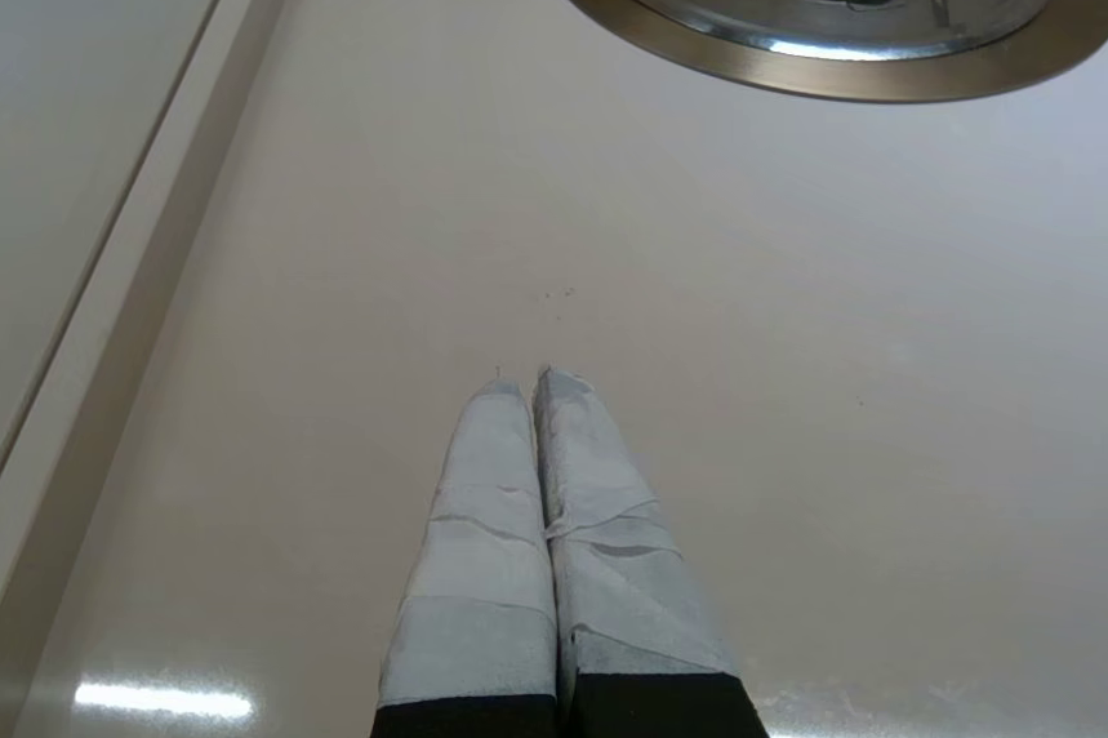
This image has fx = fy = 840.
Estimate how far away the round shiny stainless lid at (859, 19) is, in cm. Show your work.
Actual span ≈ 17.2 cm
Endpoints: (673, 19), (1031, 19)
Apparent span = 1031 - 673 = 358 px
Depth = focal length * actual span / apparent span = 840 * 17.2 / 358 = 40.4 cm
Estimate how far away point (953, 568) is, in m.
0.247
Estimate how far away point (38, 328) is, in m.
0.265
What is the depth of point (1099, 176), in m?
0.345
